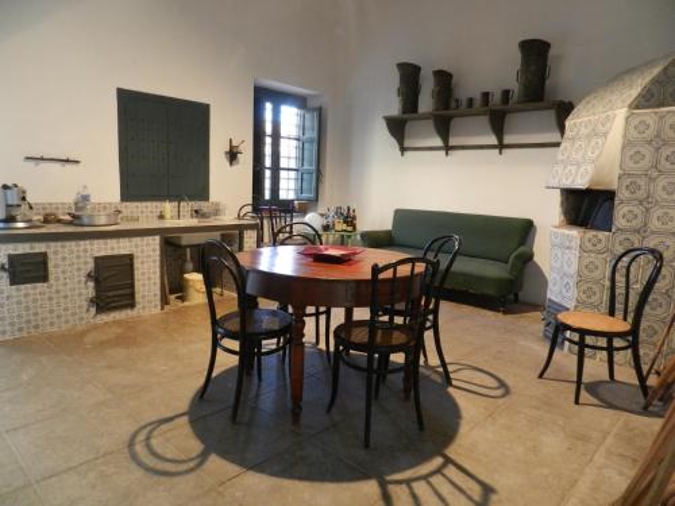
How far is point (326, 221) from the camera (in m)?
5.664
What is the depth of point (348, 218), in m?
5.555
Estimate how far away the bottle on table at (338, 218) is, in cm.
551.2
